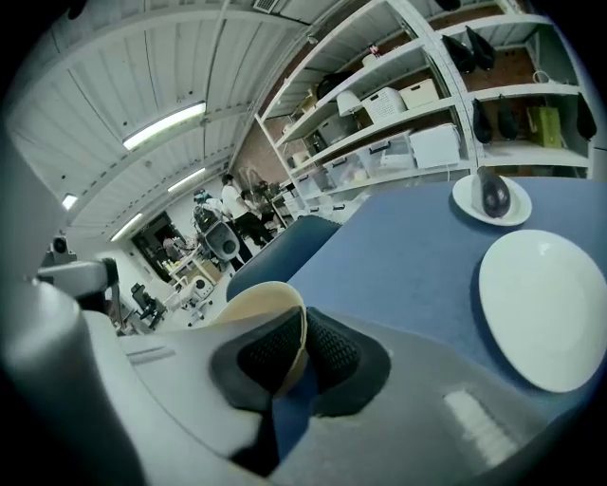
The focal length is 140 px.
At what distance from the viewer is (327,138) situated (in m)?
1.178

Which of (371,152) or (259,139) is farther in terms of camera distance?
(259,139)

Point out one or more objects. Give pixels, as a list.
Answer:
- tan bowl [257, 298]

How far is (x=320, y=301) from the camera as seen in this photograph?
168mm

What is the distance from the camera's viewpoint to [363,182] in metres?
1.196

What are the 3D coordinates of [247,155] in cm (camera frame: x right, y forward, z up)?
(-155.1, 349.1, 229.4)

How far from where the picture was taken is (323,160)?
189.8cm

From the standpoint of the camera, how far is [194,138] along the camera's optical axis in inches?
87.62

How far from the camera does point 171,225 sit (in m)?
3.832

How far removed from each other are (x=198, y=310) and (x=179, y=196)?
417.7cm

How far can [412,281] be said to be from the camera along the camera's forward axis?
12.2 centimetres

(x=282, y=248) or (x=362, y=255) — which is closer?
(x=362, y=255)

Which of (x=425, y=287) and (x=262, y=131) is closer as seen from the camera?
(x=425, y=287)

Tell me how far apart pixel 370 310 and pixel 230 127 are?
13.765 feet

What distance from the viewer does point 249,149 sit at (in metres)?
3.219

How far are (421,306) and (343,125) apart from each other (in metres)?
1.424

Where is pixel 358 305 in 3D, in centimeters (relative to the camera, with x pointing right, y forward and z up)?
(5.8, 13.6, -7.0)

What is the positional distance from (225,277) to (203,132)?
10.140ft
